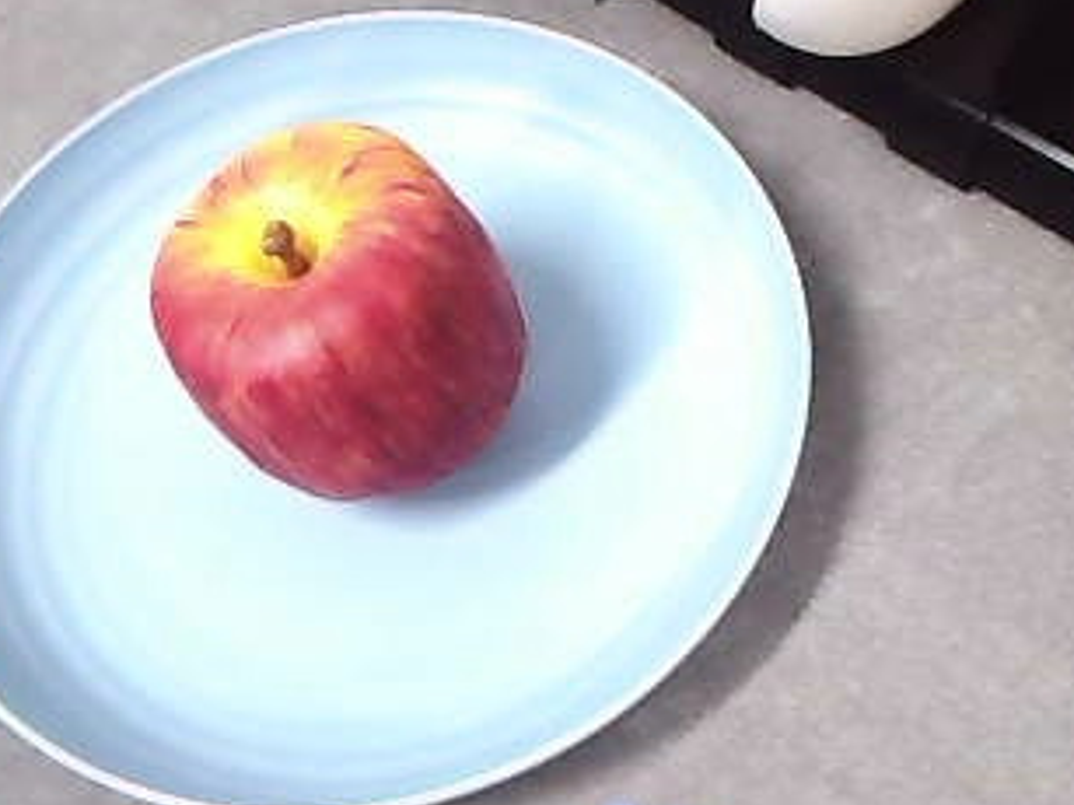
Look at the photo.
How far back from the lens is the apple @ (330, 299)? Answer: 29.5cm
Is the breadth of the apple @ (330, 299) smaller than 12cm? Answer: yes
